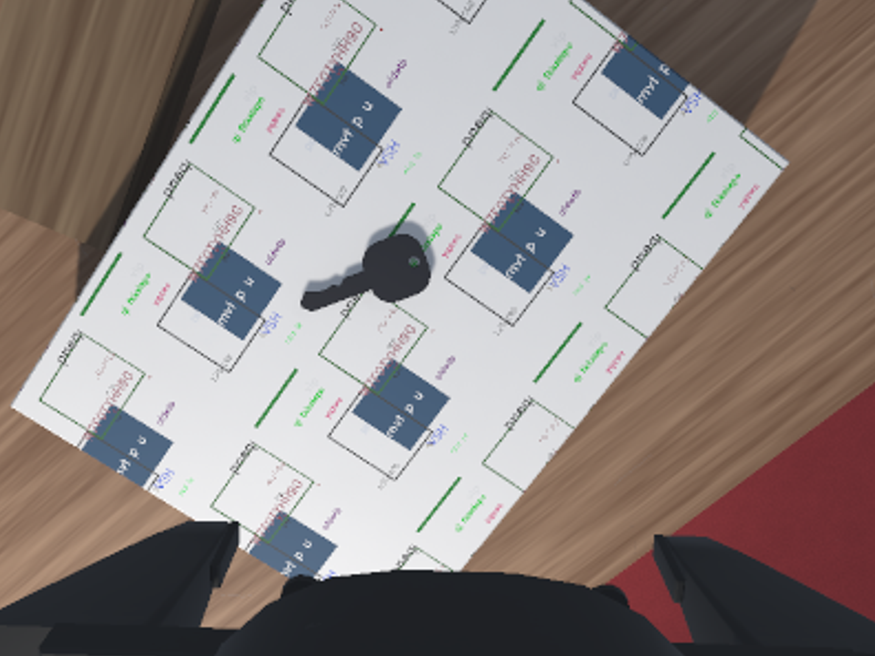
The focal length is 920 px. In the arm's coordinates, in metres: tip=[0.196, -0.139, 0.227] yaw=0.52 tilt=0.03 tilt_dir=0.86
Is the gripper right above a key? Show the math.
Key: at (378, 274)
Going straight down, the gripper lands at: (427, 295)
Gap right in the image: about -0.017 m
Gap up in the image: about 0.008 m
Image right, in the arm's axes = (cos(yaw), sin(yaw)) = (cos(0.52), sin(0.52)) = (0.868, 0.497)
Image up, in the arm's axes = (-sin(yaw), cos(yaw)) = (-0.497, 0.868)
Move = gap right * image right + gap up * image up = -0.017 * (0.868, 0.497) + 0.008 * (-0.497, 0.868) = (-0.019, -0.002) m
Target = tip + move = (0.196, -0.139) + (-0.019, -0.002) = (0.177, -0.141) m
Length of the move = sqrt((-0.019)^2 + (-0.002)^2) = 0.019 m
Lined up (within 0.02 m)? 0.019 < 0.02, so yes
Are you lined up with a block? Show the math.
Block: at (107, 18)
Going straight down, the gripper lands at: (427, 295)
Gap right in the image: about -0.119 m
Gap up in the image: about 0.096 m
Image right, in the arm's axes = (cos(yaw), sin(yaw)) = (cos(0.52), sin(0.52)) = (0.868, 0.497)
Image up, in the arm's axes = (-sin(yaw), cos(yaw)) = (-0.497, 0.868)
Move = gap right * image right + gap up * image up = -0.119 * (0.868, 0.497) + 0.096 * (-0.497, 0.868) = (-0.151, 0.024) m
Target = tip + move = (0.196, -0.139) + (-0.151, 0.024) = (0.045, -0.115) m
Length of the move = sqrt((-0.151)^2 + 0.024^2) = 0.153 m
Lined up (within 0.02 m)? 0.153 >= 0.02, so no
